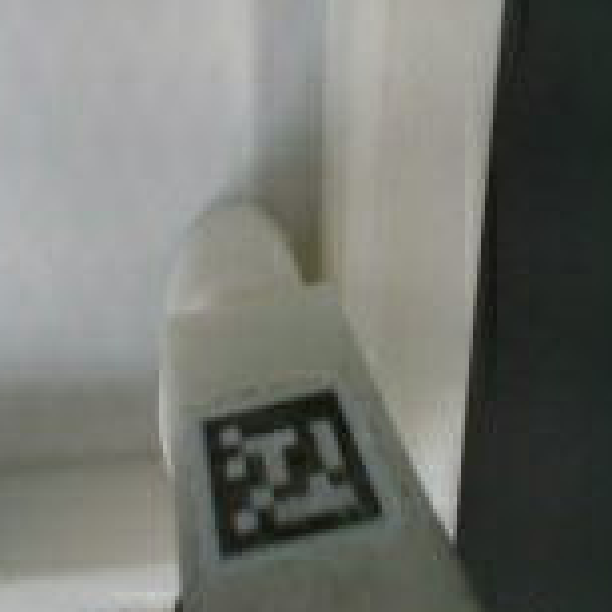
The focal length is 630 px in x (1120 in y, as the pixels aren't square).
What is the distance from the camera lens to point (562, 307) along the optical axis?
16.2cm

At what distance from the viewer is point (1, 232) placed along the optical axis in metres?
0.133

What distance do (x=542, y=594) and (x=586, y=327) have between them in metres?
0.046

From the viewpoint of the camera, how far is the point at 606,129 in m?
0.154

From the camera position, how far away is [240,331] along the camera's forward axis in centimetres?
9.4

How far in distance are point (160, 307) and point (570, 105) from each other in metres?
0.099

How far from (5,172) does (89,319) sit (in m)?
0.024

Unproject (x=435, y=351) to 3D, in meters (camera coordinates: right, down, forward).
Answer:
(0.026, 0.005, 0.126)

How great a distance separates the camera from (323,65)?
0.136 m

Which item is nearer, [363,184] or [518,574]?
[363,184]

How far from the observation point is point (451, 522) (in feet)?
0.445

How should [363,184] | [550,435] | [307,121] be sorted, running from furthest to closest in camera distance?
1. [550,435]
2. [307,121]
3. [363,184]

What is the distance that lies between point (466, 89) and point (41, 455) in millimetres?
104

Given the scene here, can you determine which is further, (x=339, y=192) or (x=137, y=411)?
(x=137, y=411)

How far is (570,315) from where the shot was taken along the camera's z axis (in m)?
0.163

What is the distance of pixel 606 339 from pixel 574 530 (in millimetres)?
32

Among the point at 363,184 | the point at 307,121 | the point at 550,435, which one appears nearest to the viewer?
the point at 363,184

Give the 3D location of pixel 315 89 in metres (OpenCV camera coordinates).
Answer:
(0.002, -0.027, 0.137)

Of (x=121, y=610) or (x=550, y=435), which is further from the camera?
(x=550, y=435)

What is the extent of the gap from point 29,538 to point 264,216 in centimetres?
6.3

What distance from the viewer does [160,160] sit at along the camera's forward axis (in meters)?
0.135

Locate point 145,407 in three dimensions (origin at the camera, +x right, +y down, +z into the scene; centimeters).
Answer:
(-3.8, 1.3, 14.6)

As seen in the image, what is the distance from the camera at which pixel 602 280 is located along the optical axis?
6.40 inches
